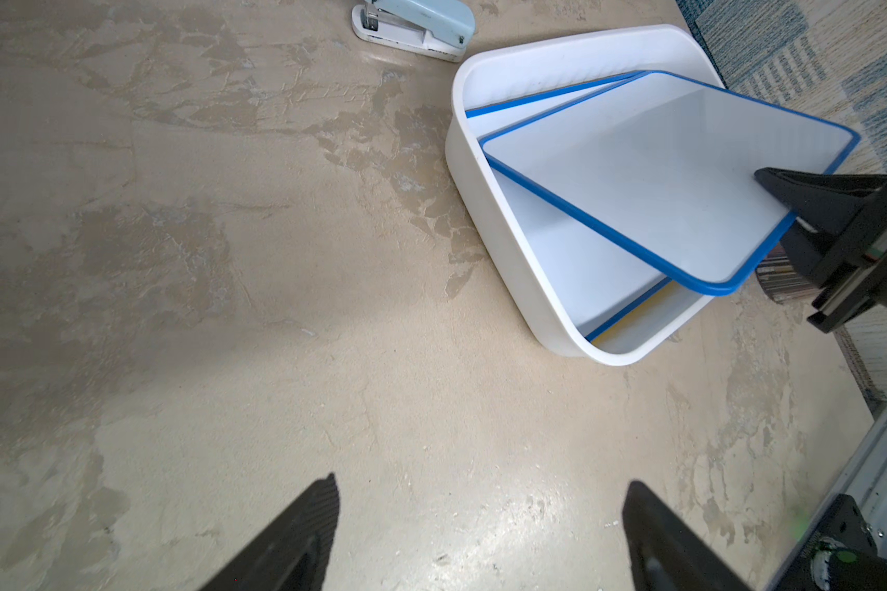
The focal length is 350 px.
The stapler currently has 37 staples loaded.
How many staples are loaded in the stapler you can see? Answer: The stapler has 37 staples loaded.
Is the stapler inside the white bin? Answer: No, it's outside it.
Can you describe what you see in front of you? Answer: A white bin sits on a mottled beige surface, and a black gripper on the right holds a white panel with a blue border over it. More blue-edged panels are inside the bin, and a light blue and white stapler lies near the top of the view. Part of a patterned blue and beige fabric or rug shows at the upper right, and two dark gripper fingertips show along the bottom.
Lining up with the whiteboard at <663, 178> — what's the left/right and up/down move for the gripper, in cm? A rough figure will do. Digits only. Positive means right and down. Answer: [14, -5]
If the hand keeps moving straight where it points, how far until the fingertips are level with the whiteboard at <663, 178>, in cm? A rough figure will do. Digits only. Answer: 22
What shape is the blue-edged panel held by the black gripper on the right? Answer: It is a flat rectangle with rounded corners.
